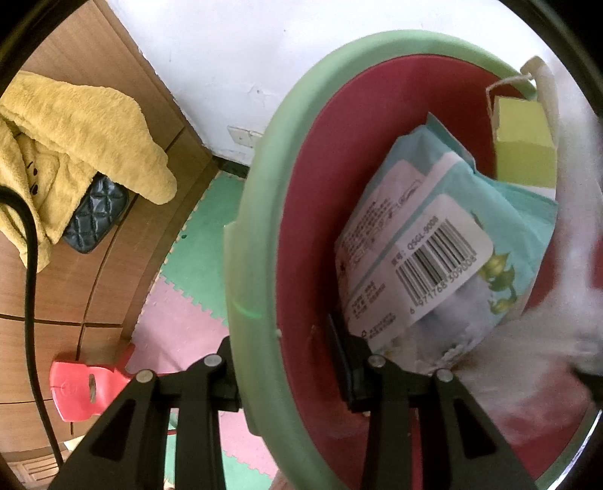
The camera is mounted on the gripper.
- range to the bin @ (x=256, y=211) (cm): 6.8
- more distant: the spot at (x=129, y=232) or the spot at (x=142, y=127): spot at (x=129, y=232)
